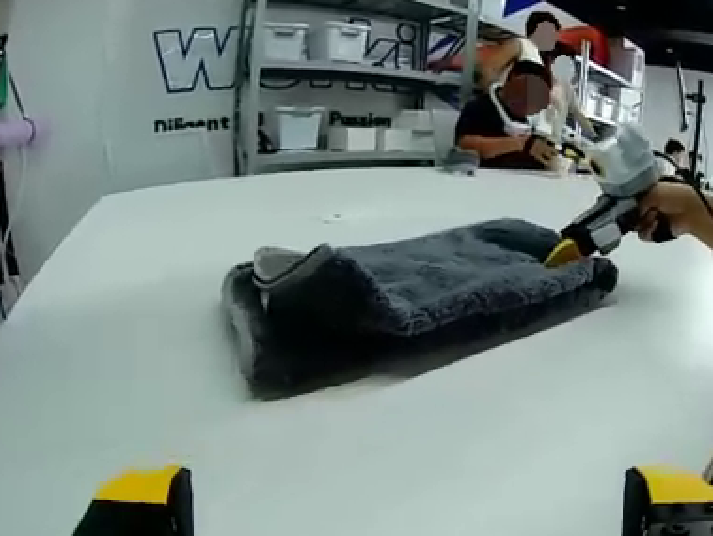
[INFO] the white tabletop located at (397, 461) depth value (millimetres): 189
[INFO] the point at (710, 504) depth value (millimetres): 56
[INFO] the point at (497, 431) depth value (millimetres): 206
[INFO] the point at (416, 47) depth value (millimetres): 2935
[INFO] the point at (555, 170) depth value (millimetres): 1604
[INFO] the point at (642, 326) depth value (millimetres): 318
